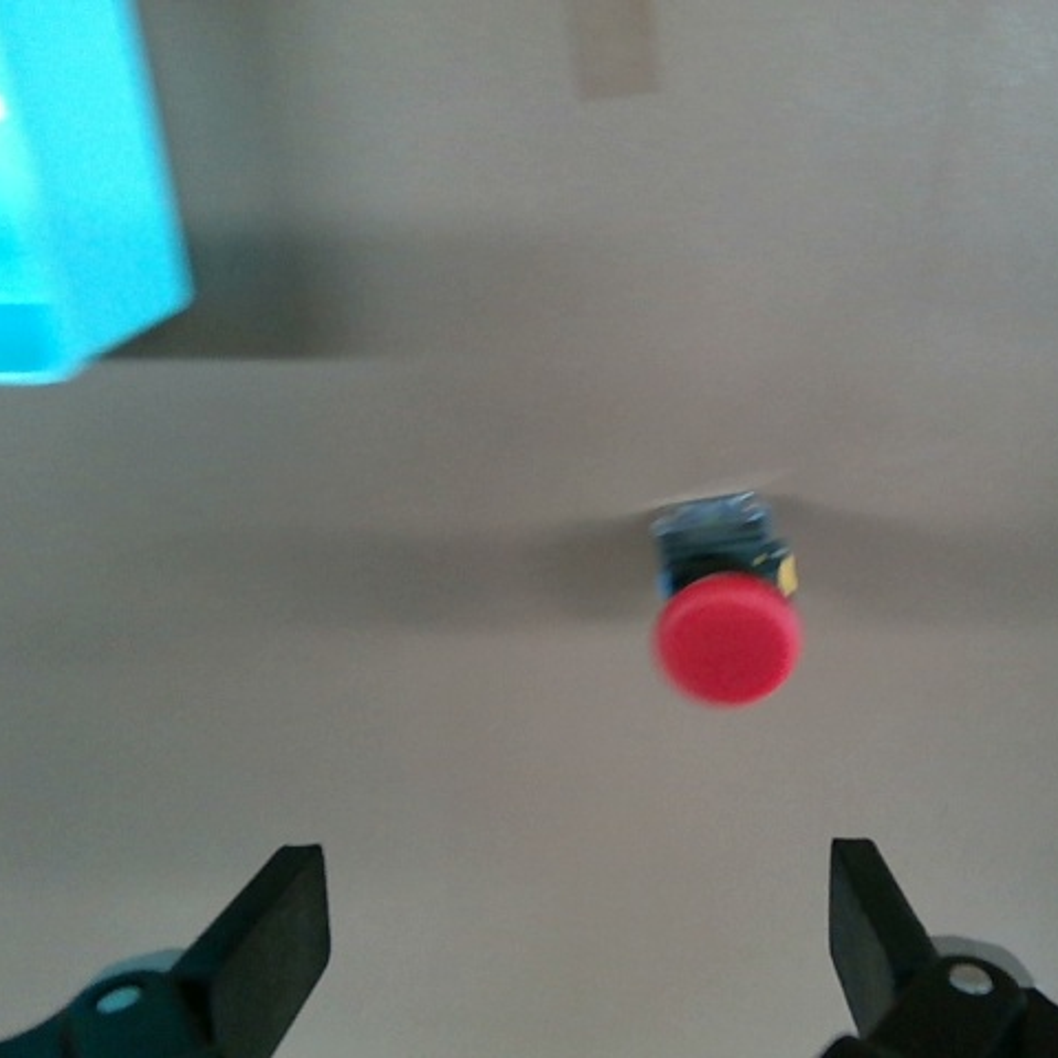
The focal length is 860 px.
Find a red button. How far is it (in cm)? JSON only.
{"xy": [730, 629], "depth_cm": 23.1}
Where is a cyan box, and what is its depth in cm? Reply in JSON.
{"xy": [54, 247], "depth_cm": 20.3}
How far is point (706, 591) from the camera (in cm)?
23.0
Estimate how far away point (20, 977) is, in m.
0.397
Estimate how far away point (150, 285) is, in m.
0.246
